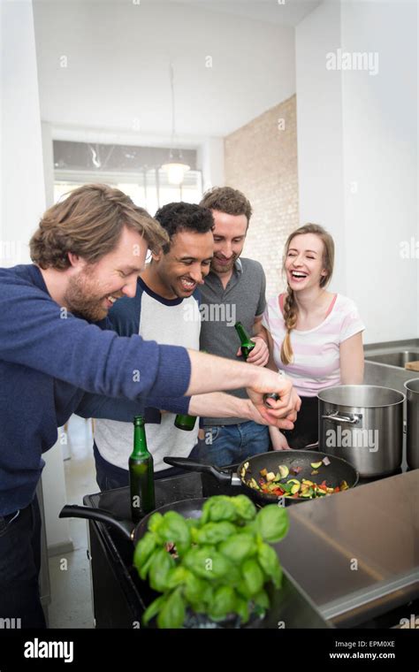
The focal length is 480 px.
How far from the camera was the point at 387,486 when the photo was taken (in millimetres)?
993

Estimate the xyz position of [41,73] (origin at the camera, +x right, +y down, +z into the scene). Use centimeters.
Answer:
(-169, -264, 487)

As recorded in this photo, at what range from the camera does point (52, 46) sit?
14.3 feet

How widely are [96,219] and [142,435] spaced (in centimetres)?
51

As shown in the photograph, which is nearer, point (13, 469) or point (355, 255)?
point (13, 469)

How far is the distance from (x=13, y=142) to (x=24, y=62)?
366 mm

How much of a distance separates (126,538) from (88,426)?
433 centimetres

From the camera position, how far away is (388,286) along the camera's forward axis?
3160 millimetres

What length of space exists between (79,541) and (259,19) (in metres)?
3.45

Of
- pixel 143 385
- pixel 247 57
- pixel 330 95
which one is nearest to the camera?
pixel 143 385

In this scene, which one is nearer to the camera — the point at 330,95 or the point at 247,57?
the point at 330,95

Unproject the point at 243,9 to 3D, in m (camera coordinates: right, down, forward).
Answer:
(0.22, -2.07, 3.06)

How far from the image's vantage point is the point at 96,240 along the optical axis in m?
1.11

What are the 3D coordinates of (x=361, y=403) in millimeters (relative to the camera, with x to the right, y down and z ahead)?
(439, 194, 1391)

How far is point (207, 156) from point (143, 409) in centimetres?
696

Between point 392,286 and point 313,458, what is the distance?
226 cm

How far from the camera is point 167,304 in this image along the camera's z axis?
1559 mm

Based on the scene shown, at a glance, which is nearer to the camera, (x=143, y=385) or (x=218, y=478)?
(x=143, y=385)

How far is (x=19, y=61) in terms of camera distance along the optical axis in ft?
7.29

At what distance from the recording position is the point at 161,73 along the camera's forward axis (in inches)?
196

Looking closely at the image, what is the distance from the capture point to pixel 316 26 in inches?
118

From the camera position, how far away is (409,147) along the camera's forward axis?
9.99 feet

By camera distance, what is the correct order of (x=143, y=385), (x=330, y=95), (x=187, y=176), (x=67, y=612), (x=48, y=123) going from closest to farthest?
(x=143, y=385)
(x=67, y=612)
(x=330, y=95)
(x=48, y=123)
(x=187, y=176)
